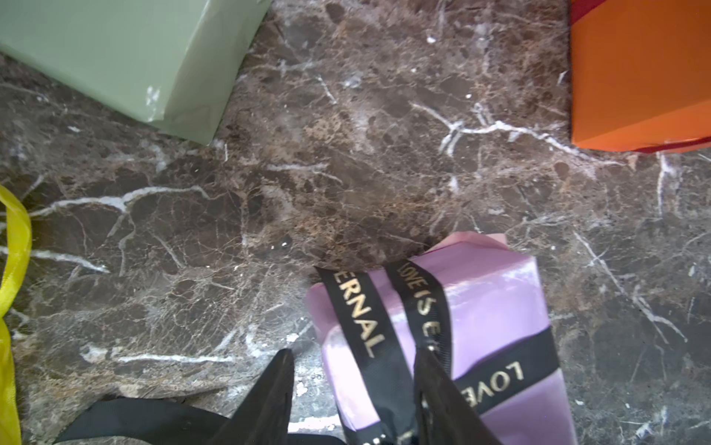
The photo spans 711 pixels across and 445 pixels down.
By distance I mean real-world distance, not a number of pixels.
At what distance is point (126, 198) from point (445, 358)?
0.24 metres

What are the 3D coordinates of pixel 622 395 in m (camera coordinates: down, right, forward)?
(0.161, 0.269, 0.247)

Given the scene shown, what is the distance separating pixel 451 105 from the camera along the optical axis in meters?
0.22

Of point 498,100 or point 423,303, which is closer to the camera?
point 423,303

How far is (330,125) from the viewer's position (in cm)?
20.6

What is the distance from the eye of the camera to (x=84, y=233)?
0.584 ft

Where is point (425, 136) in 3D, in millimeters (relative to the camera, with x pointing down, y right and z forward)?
(-70, 64, 218)

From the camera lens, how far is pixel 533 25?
23.6cm

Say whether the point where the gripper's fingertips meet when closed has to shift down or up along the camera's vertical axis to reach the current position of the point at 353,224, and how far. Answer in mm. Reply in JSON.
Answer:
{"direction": "up", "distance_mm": 49}

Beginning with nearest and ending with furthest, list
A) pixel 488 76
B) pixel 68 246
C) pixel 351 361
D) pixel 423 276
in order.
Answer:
pixel 351 361 < pixel 423 276 < pixel 68 246 < pixel 488 76

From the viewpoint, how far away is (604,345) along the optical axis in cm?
24.4

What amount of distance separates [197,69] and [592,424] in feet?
1.41

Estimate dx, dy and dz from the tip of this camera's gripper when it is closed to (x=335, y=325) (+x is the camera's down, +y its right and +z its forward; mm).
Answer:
(-1, -9, 31)

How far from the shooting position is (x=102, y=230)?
0.18 m

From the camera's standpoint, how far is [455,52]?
0.734 feet

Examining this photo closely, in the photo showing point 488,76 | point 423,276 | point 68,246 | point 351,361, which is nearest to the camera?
point 351,361

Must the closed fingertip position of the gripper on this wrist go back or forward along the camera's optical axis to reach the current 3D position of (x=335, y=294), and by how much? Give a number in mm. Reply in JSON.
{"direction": "forward", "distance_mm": 39}

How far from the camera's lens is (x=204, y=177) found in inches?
7.50

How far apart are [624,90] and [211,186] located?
334 millimetres

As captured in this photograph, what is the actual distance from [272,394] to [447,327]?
96 mm

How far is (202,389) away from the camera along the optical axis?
0.19 meters

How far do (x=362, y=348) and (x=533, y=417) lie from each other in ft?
0.37

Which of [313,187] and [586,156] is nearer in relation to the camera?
[313,187]

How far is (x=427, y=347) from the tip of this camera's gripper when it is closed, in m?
0.05

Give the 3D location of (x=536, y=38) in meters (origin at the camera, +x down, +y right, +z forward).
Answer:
(-0.164, 0.175, 0.237)

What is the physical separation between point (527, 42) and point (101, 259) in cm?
39.7

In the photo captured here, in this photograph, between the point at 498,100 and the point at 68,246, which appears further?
the point at 498,100
